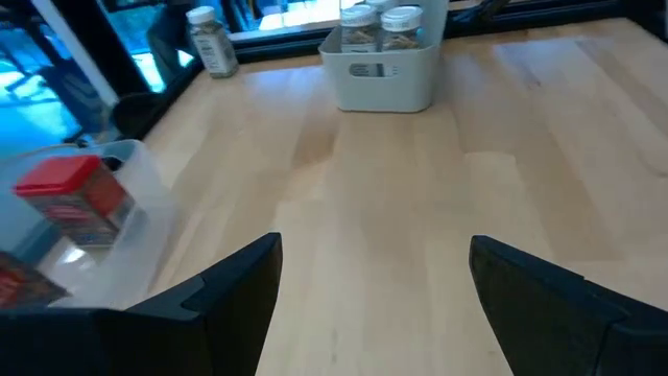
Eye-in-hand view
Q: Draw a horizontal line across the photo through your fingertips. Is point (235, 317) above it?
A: no
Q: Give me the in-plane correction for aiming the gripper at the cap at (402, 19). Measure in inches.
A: right: 2 inches, then up: 4 inches
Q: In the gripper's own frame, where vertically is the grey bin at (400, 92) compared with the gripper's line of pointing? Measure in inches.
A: up: 1 inch
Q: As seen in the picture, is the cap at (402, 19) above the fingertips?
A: yes
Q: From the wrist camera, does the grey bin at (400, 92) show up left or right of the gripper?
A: right
